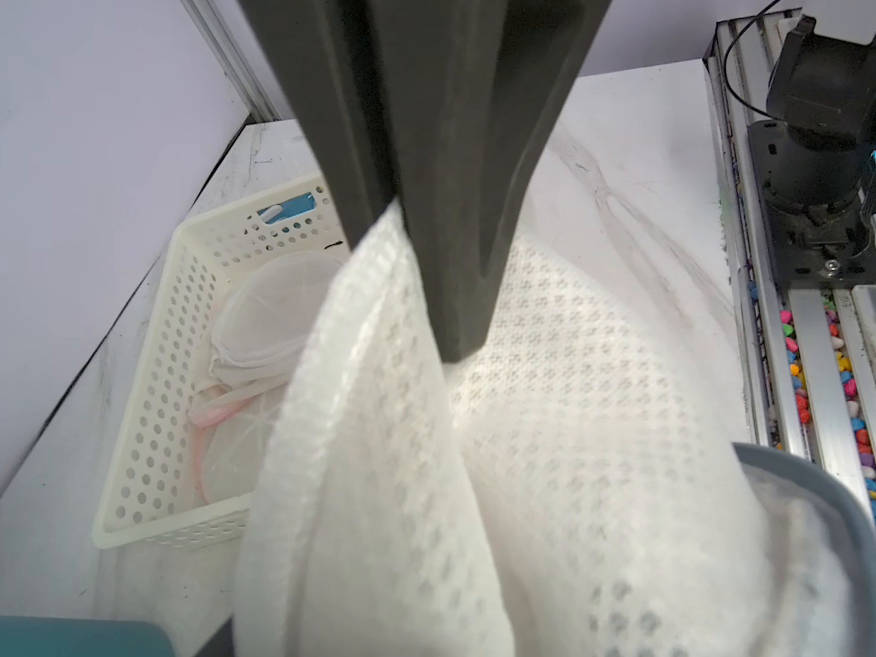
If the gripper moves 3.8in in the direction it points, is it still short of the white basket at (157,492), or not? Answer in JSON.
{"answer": true}

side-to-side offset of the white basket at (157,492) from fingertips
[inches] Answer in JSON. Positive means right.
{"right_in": -9.8}

